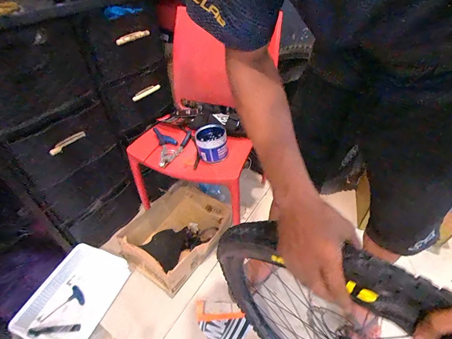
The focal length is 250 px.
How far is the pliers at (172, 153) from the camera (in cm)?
90.3
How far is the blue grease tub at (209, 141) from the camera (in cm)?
84.1
